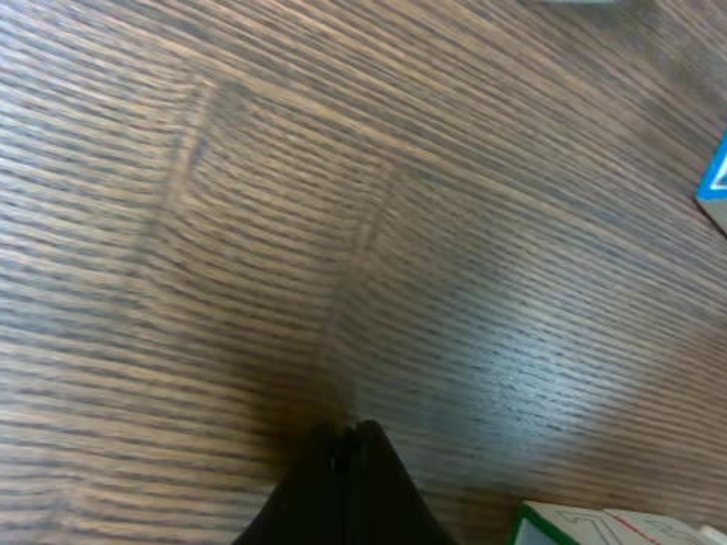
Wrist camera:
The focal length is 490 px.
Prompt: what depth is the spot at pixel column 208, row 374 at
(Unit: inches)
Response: 3.5 in

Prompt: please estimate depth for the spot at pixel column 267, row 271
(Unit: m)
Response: 0.091 m

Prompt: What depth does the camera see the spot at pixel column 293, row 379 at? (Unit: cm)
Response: 9.5 cm

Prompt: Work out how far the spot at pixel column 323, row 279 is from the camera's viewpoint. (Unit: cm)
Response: 9.6 cm

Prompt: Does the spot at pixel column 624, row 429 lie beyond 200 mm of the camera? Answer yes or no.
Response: no

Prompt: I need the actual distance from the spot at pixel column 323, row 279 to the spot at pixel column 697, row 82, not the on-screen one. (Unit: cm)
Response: 11.6 cm

